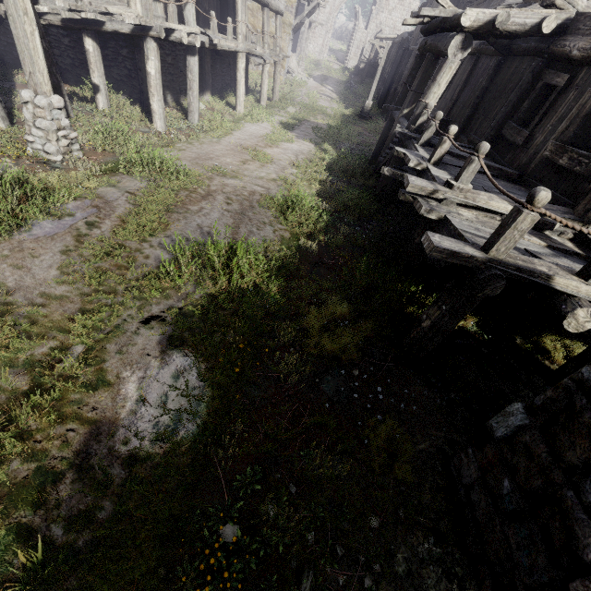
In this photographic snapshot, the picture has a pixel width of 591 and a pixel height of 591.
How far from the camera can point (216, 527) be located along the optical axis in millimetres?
2459

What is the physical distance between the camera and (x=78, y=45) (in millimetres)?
11422

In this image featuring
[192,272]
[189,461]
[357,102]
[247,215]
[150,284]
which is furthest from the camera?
[357,102]

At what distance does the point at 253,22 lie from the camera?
83.6ft

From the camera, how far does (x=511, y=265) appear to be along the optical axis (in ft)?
10.6

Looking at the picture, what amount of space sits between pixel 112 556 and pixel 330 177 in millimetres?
10531

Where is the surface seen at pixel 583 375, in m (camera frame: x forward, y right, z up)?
(2.18, 2.13, -0.59)

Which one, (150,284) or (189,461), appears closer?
(189,461)

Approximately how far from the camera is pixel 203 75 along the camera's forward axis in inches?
597

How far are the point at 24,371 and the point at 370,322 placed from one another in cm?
416

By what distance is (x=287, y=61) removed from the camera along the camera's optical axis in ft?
93.8

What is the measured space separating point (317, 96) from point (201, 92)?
14.4 meters

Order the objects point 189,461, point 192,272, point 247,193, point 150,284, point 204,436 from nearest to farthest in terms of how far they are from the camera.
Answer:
point 189,461 < point 204,436 < point 150,284 < point 192,272 < point 247,193

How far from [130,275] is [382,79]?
3979cm

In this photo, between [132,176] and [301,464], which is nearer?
[301,464]

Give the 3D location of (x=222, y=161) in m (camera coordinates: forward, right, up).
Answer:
(8.80, -2.19, 4.00)

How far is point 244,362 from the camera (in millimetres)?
3553

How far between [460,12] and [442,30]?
7.13 ft

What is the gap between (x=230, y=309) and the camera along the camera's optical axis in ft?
13.9

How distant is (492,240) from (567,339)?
137 inches

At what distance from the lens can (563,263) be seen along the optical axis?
13.0 ft

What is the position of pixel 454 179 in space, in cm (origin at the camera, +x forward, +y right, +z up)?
(516, 278, 203)

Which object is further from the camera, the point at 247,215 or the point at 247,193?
the point at 247,193
